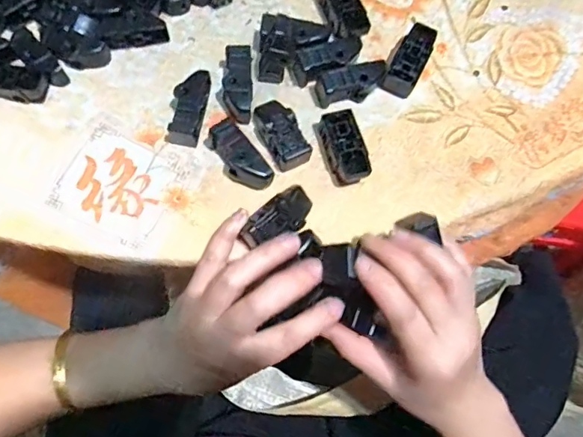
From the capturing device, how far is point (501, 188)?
0.33 m

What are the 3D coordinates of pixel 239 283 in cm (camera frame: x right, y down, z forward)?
(-2.9, 3.7, 26.7)

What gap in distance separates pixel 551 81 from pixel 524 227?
124 millimetres

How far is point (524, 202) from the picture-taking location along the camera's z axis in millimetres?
341

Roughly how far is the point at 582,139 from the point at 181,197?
0.28m

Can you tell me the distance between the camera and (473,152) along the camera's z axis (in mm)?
340

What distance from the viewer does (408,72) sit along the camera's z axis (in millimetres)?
334

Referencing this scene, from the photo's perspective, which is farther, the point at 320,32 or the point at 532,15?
the point at 532,15

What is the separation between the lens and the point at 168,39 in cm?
34.5

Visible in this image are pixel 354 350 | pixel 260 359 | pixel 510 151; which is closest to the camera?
pixel 260 359

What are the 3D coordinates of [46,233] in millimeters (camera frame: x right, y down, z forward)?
(-157, 10, 301)

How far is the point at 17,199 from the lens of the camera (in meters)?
0.30

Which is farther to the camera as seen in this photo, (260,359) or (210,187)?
(210,187)

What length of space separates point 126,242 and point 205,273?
0.190 feet

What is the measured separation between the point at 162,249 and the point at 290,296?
3.72 inches

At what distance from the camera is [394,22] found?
0.36 m

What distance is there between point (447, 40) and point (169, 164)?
0.738 feet

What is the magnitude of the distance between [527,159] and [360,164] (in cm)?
12.2

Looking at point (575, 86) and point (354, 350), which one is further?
point (575, 86)

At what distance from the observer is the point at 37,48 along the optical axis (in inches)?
12.53

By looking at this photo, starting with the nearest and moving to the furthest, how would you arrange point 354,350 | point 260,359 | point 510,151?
point 260,359
point 354,350
point 510,151

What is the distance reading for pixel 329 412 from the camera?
465 millimetres

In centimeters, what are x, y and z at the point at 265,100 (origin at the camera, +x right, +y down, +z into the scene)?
(-1.8, -8.1, 33.1)
